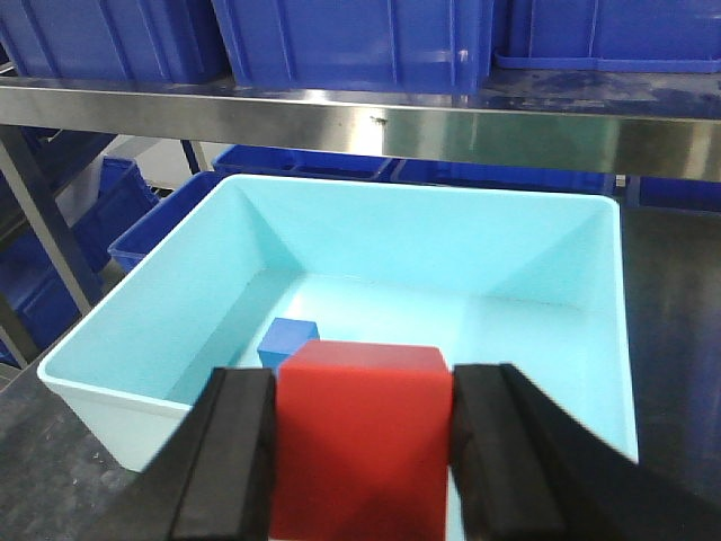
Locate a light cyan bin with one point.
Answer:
(135, 388)

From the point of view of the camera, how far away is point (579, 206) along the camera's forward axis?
41.1 centimetres

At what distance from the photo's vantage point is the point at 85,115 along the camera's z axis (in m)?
0.759

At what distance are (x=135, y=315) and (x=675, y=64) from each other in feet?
1.999

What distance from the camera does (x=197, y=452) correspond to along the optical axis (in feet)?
0.269

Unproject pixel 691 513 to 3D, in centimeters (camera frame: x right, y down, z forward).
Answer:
(3.8, 3.0, 6.4)

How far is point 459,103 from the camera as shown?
58.1 centimetres

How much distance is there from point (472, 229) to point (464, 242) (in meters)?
0.015

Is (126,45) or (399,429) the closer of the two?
(399,429)

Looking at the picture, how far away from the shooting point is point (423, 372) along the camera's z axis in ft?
0.337

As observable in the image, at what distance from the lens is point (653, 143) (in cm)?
51.7

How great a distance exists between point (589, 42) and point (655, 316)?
1.191 feet

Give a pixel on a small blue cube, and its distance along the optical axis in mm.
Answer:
(286, 338), 405 mm

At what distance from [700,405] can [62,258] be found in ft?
3.223

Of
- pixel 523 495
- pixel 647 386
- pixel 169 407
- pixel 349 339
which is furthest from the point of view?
pixel 349 339

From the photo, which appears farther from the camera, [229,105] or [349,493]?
[229,105]

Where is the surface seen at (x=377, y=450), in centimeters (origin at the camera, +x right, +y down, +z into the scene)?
(0.3, 3.7, 10.5)

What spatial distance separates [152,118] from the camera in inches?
28.40

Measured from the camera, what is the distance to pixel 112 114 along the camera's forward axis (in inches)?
29.16

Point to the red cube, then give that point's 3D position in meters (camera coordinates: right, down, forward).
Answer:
(357, 433), at (0.000, 0.034, 0.104)
